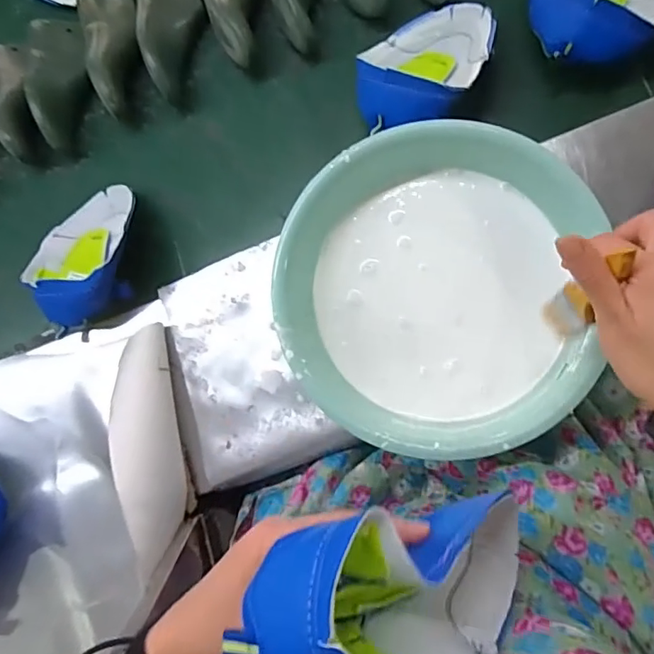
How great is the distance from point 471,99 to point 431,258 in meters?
0.245

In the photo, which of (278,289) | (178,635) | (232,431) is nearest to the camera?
(178,635)

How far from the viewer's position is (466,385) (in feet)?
1.638

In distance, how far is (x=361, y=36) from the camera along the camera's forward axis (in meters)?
0.643

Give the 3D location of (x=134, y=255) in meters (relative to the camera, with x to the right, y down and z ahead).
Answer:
(-0.246, -0.096, 0.676)

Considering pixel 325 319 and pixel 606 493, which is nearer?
pixel 606 493

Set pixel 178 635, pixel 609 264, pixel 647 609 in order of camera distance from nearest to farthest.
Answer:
pixel 609 264, pixel 178 635, pixel 647 609

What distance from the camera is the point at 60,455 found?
0.641 m

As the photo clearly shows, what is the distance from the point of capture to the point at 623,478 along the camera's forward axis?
432 mm

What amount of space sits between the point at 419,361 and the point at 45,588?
49.7cm

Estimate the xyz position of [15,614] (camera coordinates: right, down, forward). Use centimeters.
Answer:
(-34.4, 31.6, 62.8)

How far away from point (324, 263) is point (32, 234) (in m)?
0.487

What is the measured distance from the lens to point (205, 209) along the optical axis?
2.171 ft

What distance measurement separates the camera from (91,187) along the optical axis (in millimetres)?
724

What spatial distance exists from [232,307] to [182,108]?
29.8 centimetres

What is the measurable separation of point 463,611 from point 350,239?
0.340m

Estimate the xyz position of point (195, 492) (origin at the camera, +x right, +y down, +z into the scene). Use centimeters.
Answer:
(-14.5, 18.2, 60.4)

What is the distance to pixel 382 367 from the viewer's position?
1.705ft

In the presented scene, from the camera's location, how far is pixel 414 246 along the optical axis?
20.56 inches

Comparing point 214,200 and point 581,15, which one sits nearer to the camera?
point 581,15

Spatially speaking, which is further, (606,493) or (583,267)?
(606,493)

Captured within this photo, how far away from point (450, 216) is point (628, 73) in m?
0.298

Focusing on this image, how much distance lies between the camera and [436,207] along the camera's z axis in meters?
0.520
